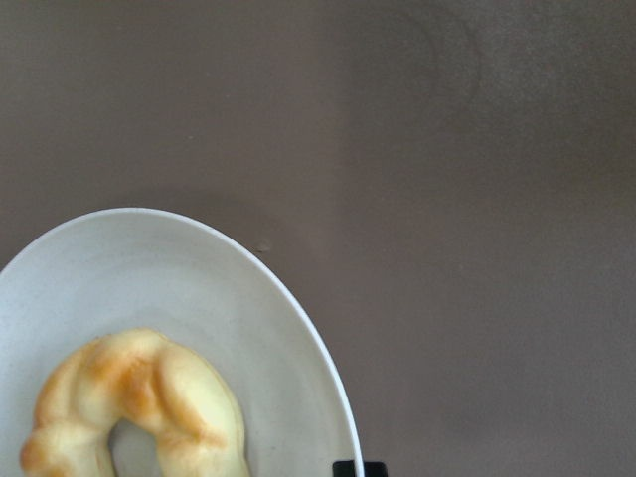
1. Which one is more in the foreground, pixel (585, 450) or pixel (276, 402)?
pixel (585, 450)
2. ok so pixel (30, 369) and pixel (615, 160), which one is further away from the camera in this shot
pixel (30, 369)
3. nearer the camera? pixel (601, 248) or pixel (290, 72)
pixel (601, 248)
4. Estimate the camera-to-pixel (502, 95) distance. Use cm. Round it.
17
